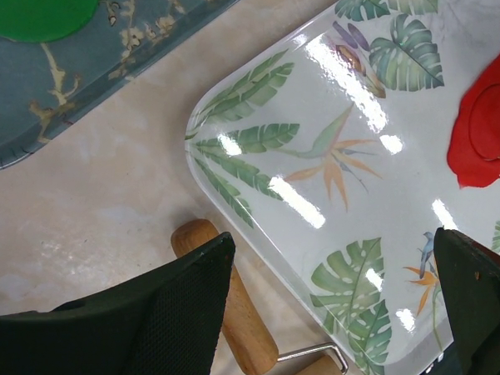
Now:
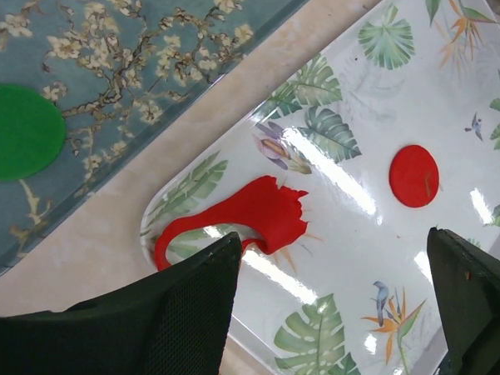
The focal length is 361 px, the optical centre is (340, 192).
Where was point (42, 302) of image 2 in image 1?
[66, 198]
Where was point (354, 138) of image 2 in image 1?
[440, 64]
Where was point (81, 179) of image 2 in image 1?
[117, 57]
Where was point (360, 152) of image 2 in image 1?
[443, 83]
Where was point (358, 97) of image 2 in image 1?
[455, 12]
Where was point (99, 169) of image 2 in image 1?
[139, 48]
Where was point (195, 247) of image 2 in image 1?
[242, 161]
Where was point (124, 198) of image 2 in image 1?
[167, 90]
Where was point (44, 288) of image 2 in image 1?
[69, 183]
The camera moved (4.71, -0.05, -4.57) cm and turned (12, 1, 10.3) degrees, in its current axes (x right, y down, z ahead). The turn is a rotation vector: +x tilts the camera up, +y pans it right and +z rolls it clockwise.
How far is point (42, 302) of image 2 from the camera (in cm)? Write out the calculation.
In image 1: (66, 198)
Lens distortion: small
With the camera's turn undone = (66, 198) rotated by (-12, -1, -10.3) degrees = (57, 328)
Parallax in y = 328 - 302 = 26 px
Pixels from centre = 328 - 192 = 136 px
Depth = (focal length * move down - pixels from centre * move ahead) / parallax = (361 * (-0.05) - 136 * (-4.57)) / 26 = (-18.05 - (-621.52)) / 26 = 603.47 / 26 = 23.2 cm
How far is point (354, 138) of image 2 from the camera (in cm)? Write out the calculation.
In image 1: (440, 64)
Lens distortion: small
With the camera's turn undone = (440, 64) rotated by (-12, -1, -10.3) degrees = (412, 130)
Parallax in x = 412 - 354 = 58 px
Pixels from centre = 412 - 340 = 72 px
Depth = (focal length * move right - pixels from centre * move ahead) / parallax = (361 * 4.71 - 72 * (-4.57)) / 58 = (1700.31 - (-329.04)) / 58 = 2029.35 / 58 = 35.0 cm
